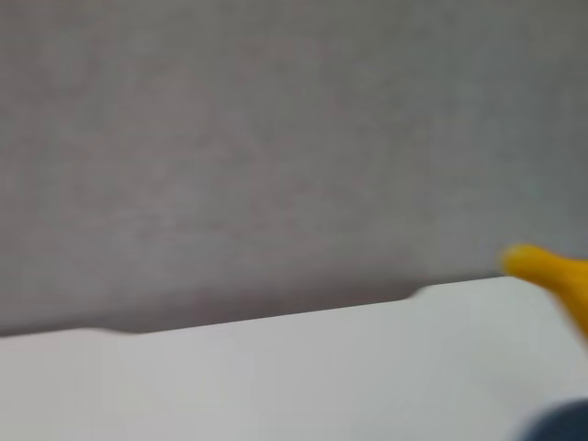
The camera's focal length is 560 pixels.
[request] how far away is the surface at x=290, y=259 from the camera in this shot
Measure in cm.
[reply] About 61.2 centimeters from the camera.
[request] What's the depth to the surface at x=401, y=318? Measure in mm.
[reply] 594 millimeters or so.
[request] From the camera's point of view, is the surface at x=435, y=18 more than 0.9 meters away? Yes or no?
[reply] No.
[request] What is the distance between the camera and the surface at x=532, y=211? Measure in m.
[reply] About 0.666 meters.
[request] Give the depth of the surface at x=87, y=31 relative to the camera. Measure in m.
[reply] Approximately 0.463 meters.
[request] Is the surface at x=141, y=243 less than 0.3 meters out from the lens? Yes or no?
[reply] No.
